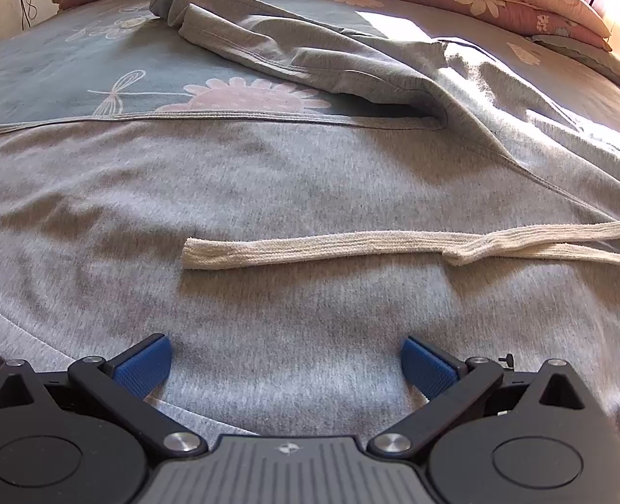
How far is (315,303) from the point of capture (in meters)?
0.16

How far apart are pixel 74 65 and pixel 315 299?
49.0 centimetres

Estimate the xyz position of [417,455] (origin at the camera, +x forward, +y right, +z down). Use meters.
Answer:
(0.054, 0.020, 0.036)

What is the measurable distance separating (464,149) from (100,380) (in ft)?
0.85

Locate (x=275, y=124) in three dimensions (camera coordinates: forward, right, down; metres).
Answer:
(0.251, -0.025, -0.094)

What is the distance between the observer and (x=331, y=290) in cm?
16.5

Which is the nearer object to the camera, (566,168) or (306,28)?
(566,168)

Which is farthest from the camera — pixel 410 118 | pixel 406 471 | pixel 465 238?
pixel 410 118

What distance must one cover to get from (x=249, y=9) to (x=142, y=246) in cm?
45.9

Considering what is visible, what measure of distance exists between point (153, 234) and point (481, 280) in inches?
6.91

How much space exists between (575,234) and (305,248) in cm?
18.2

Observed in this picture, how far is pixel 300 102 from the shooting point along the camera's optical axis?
0.960 ft

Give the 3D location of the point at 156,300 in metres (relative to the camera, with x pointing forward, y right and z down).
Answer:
(0.159, -0.073, 0.023)

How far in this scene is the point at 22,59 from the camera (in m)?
0.45

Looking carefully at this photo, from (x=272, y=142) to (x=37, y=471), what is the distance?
23.0 cm

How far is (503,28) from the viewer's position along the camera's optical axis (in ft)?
2.43

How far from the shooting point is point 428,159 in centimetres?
23.7

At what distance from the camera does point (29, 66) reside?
41.0cm

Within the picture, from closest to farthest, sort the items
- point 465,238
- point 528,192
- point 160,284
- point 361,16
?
point 160,284 → point 465,238 → point 528,192 → point 361,16

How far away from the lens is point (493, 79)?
0.32 m

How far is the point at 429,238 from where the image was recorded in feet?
0.61

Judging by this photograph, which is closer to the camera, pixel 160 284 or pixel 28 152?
pixel 160 284

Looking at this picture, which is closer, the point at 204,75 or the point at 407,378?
the point at 407,378
